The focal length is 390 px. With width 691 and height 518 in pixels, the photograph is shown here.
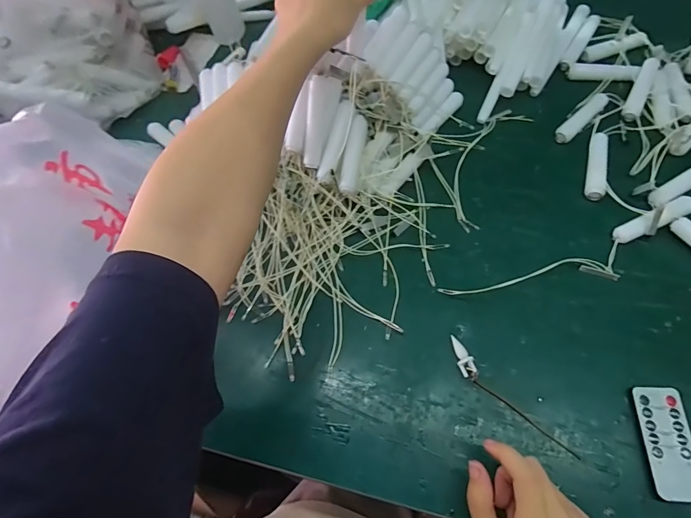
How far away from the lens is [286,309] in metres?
0.40

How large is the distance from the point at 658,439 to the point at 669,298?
0.14m

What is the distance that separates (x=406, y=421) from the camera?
33.9 centimetres

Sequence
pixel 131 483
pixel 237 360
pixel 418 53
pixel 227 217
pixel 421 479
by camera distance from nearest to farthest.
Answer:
pixel 131 483, pixel 227 217, pixel 421 479, pixel 237 360, pixel 418 53

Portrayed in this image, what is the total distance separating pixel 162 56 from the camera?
609 millimetres

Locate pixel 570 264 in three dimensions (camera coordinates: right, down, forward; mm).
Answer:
(229, 6, 375)

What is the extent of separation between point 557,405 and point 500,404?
1.91 inches

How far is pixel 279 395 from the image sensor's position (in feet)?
1.20

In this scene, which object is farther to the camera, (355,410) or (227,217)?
(355,410)

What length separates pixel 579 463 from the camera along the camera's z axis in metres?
0.30

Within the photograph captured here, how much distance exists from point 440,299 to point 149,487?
10.68 inches

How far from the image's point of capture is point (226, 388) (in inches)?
14.93

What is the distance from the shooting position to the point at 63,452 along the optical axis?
0.567ft

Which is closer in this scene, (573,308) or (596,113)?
(573,308)

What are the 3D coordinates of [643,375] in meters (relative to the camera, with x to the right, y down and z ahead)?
(0.264, 0.103, 0.322)

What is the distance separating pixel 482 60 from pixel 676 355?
41.2cm

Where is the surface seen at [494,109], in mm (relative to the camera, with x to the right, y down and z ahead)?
(191, -190, 481)

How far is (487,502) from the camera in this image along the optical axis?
27.1 centimetres

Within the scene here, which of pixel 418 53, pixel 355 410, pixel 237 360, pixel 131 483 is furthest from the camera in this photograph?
pixel 418 53

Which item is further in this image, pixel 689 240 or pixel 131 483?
pixel 689 240

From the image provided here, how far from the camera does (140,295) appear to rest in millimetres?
211

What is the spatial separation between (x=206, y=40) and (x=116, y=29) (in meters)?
0.13

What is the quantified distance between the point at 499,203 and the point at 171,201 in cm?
33.7
